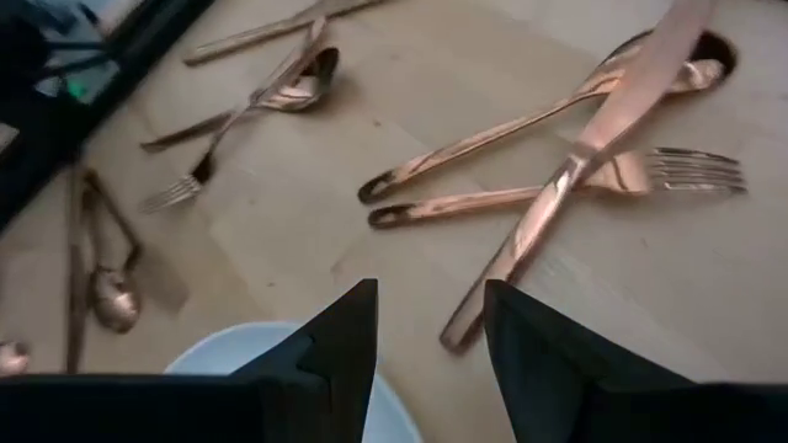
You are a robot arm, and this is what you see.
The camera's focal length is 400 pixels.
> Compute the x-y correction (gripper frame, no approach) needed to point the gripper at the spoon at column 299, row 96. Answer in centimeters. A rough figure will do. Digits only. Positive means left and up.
(8, 4)
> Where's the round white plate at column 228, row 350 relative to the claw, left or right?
left
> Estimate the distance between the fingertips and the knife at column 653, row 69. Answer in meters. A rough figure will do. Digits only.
0.17
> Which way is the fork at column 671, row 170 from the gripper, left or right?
right
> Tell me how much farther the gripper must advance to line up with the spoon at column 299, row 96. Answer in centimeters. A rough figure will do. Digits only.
20
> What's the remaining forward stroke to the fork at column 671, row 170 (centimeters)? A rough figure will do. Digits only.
8
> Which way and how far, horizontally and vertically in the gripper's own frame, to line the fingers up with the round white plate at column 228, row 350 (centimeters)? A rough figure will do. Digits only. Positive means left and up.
(10, -9)
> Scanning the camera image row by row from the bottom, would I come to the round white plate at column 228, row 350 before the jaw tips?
yes
